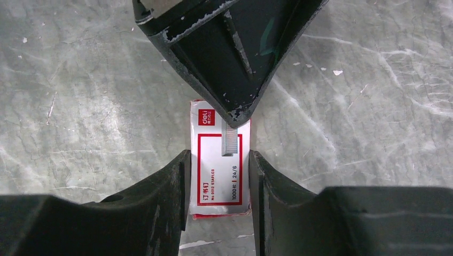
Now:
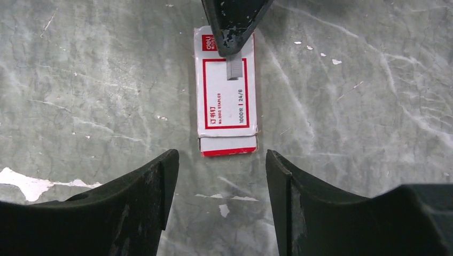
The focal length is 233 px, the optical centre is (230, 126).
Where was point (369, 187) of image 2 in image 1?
[399, 183]
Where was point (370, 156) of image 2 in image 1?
[392, 154]
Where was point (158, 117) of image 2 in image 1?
hidden
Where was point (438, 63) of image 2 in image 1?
[433, 47]
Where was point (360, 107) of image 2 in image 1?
[371, 110]
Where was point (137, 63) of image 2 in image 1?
[147, 125]
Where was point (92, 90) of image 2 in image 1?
[111, 163]
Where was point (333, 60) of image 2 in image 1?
[334, 71]
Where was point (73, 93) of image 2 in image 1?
[93, 170]
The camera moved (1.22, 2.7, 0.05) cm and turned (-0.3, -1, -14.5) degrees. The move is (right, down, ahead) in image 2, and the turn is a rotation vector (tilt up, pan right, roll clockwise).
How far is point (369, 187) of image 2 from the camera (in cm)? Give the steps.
Same point in image 1: (399, 183)
Lens distortion: small
With the camera's turn undone = (399, 183) rotated by (0.3, 1, 14.5) degrees = (385, 224)
Shift in y = 224 - 187 = 37 px
Pixels from centre = 224 - 126 = 98 px
Depth = (focal length × move down - pixels from centre × move ahead) / shift = (233 × 2.7 - 98 × 0.05) / 37 = (629.1 - 4.9) / 37 = 624.2 / 37 = 16.9 cm
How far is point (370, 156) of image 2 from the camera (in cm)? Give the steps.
Same point in image 1: (392, 154)
Lens distortion: small
With the camera's turn undone = (392, 154) rotated by (0.3, 1, 14.5) degrees = (386, 194)
Shift in y = 194 - 156 = 38 px
Pixels from centre = 194 - 126 = 68 px
Depth = (focal length × move down - pixels from centre × move ahead) / shift = (233 × 2.7 - 68 × 0.05) / 38 = (629.1 - 3.4) / 38 = 625.7 / 38 = 16.5 cm
